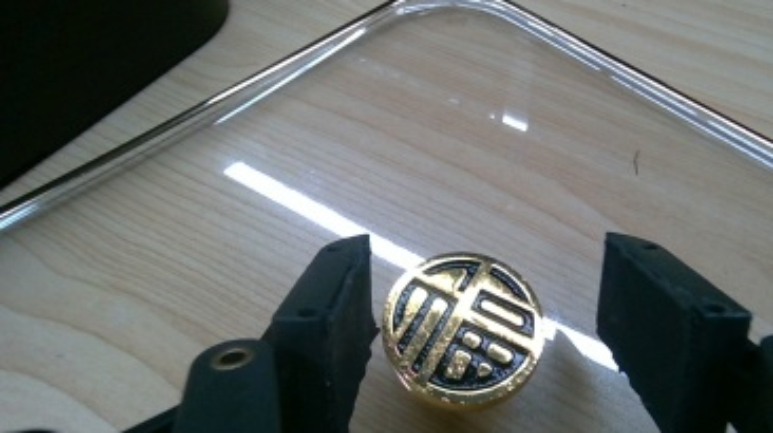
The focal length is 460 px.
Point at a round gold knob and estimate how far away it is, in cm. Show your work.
Pixel: (461, 317)
Edges: (463, 254), (463, 406)
Size in pixels = 406 - 254 = 152 px
Real size: about 3.2 cm
Depth = focal length * real size / size in pixels = 460 * 3.2 / 152 = 9.7 cm
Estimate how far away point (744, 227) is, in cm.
14.3
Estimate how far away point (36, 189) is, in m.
0.146
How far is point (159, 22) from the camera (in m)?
0.167
